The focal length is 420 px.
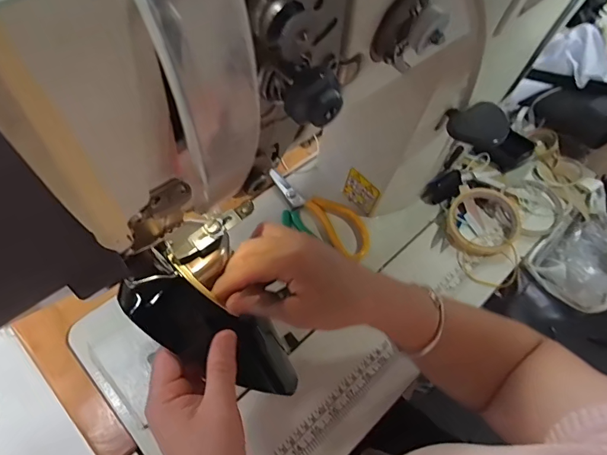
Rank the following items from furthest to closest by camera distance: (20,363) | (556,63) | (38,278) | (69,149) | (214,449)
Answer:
(556,63) > (20,363) > (214,449) > (38,278) > (69,149)

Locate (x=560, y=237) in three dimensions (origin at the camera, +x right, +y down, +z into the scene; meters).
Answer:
(0.353, 0.014, 0.575)

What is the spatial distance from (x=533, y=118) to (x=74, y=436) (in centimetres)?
73.2

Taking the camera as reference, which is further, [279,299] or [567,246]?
[567,246]

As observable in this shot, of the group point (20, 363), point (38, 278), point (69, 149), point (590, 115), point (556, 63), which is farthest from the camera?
point (556, 63)

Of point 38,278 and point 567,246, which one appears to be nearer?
point 38,278

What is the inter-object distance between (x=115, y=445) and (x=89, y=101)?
39.6cm

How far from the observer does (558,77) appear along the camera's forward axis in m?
0.608

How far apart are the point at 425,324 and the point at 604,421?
0.420 feet

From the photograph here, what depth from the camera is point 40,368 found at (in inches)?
17.16

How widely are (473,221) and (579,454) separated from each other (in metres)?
0.339

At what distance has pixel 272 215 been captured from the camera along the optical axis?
0.540 m

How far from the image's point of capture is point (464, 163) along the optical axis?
2.020ft

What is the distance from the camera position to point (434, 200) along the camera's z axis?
0.573 metres

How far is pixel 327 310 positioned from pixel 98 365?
0.272 m

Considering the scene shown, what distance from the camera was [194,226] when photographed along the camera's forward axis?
12.65 inches

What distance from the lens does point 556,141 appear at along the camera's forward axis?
60.7 cm

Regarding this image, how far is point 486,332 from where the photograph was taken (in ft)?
1.265

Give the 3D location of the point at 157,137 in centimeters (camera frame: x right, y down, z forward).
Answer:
(-5.2, -3.2, 15.0)

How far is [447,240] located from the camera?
55.0 cm

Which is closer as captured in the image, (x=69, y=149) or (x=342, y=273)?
(x=69, y=149)

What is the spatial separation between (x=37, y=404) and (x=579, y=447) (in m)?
0.469

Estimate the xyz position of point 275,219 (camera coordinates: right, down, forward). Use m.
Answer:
(-0.035, -0.010, 0.537)
